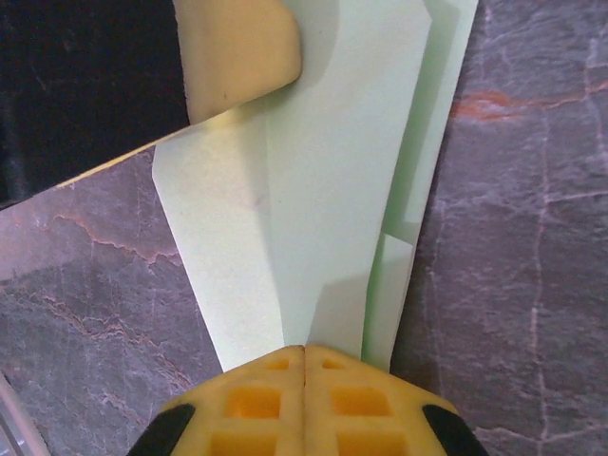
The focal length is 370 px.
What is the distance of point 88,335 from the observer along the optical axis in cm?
15.8

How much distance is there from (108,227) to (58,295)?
5.5cm

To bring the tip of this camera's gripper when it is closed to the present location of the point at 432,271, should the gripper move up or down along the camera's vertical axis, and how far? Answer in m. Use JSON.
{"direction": "up", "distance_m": 0.025}

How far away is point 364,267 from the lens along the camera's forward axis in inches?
3.47

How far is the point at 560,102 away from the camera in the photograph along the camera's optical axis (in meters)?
0.067

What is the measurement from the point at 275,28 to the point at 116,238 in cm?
10.6

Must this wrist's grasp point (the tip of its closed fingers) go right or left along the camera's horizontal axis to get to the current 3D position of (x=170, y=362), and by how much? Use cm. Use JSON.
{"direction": "left", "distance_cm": 4.8}

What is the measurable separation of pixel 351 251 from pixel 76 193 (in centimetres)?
13.9

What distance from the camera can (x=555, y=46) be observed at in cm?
6.8

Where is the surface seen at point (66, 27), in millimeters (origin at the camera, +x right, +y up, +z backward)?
(-39, 32, -60)

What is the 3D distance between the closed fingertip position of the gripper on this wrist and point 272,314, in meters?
0.018

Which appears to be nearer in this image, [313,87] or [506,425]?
[506,425]

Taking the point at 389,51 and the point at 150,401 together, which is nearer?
the point at 389,51

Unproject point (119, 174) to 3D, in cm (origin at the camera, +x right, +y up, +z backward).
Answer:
(-7.5, 2.0, -14.7)

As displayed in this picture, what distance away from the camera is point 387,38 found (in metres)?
0.083

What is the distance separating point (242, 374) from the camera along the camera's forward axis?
0.075 metres

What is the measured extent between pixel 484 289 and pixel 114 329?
13.7 cm

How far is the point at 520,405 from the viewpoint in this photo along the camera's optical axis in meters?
0.070

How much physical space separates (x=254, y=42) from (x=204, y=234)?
0.204ft

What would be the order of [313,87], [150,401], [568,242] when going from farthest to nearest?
[150,401] → [313,87] → [568,242]

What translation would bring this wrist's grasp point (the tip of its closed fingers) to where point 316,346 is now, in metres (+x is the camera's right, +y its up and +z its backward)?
(0.002, 0.006, 0.004)

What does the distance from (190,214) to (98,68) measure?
2.55 inches

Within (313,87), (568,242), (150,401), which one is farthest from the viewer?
(150,401)

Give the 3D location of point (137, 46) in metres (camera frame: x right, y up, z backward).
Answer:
(-0.030, 0.031, -0.064)

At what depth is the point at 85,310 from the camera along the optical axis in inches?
6.26

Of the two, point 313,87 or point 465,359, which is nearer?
point 465,359

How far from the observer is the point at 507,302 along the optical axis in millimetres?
71
